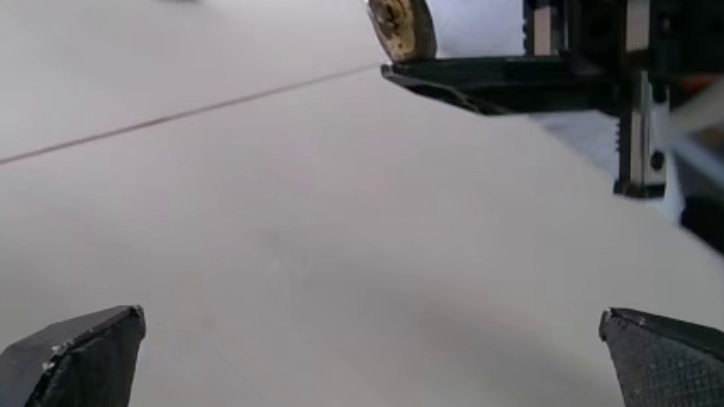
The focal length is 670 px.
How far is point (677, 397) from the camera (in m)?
0.082
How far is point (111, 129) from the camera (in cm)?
33.1
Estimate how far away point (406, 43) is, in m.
0.183
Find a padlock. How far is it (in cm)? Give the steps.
Pixel: (402, 12)
Endpoints: (372, 22), (424, 3)
Apparent size = sqrt((424 - 372)^2 + (22 - 3)^2) = 55 px
Real size: about 1.5 cm
Depth = focal length * real size / apparent size = 670 * 1.5 / 55 = 18.3 cm
